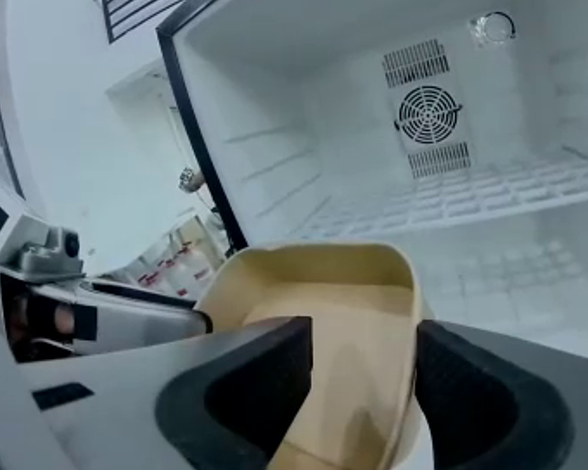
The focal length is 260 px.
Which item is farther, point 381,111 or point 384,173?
point 384,173

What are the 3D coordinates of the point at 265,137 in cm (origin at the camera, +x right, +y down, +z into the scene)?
(-3.6, -11.1, 29.4)

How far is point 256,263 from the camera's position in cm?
17.3

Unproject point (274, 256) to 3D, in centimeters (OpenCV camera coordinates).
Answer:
(-1.2, 1.3, 16.2)

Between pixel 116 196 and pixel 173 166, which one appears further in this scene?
pixel 173 166

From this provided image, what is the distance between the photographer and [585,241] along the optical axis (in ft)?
0.659

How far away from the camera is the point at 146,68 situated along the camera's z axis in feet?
8.093

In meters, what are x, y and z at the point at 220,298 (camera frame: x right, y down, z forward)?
(-0.049, 0.042, 0.177)

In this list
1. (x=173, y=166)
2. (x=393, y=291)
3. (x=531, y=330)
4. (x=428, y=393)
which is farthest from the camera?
(x=173, y=166)

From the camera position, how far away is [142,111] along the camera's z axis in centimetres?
312.1

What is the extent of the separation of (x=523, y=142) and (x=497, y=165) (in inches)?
2.01

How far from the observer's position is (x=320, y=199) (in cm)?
38.5

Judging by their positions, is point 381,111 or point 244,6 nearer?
point 244,6

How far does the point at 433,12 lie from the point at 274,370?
396 millimetres

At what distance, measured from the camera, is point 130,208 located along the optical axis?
2.791 meters

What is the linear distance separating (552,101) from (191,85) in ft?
1.379

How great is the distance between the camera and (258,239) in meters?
0.274

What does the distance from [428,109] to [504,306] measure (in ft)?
0.923

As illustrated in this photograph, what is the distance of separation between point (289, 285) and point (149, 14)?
359.5 cm

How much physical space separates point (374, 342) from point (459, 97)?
0.324 m

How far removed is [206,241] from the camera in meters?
2.839

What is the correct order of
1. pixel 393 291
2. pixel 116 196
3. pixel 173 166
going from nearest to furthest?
1. pixel 393 291
2. pixel 116 196
3. pixel 173 166

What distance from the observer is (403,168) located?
0.354 m
